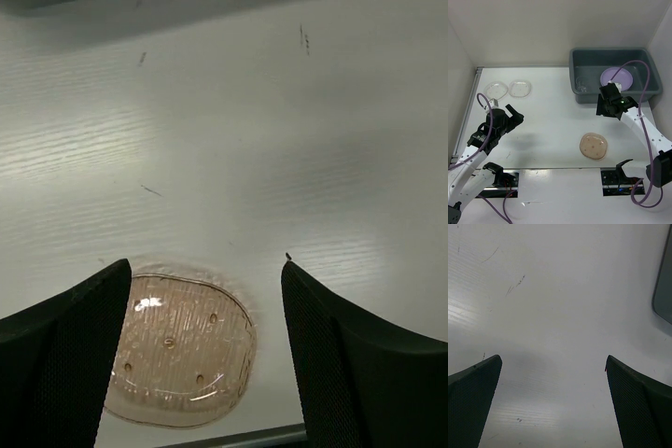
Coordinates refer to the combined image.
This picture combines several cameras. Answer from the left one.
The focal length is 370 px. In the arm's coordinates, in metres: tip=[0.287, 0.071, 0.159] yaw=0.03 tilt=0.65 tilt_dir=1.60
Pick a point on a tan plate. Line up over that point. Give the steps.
Tan plate: at (177, 349)
Spot straight below the gripper: (212, 204)
Offset right in the picture ≈ -0.032 m
Offset up in the picture ≈ -0.129 m
Picture right, in the arm's axes = (cos(yaw), sin(yaw)) = (cos(0.03), sin(0.03)) = (1.000, 0.030)
Picture up, in the arm's axes = (-sin(yaw), cos(yaw)) = (-0.030, 1.000)
Move = offset right · picture right + offset up · picture up = -0.032 · (1.000, 0.030) + (-0.129) · (-0.030, 1.000) = (-0.028, -0.130) m
Target = tip + move = (0.287, 0.071) + (-0.028, -0.130) = (0.259, -0.059) m
Distance to move = √((-0.028)² + (-0.130)²) = 0.133 m
Lined up already (within 0.02 m)? 0.133 ≥ 0.02, so no
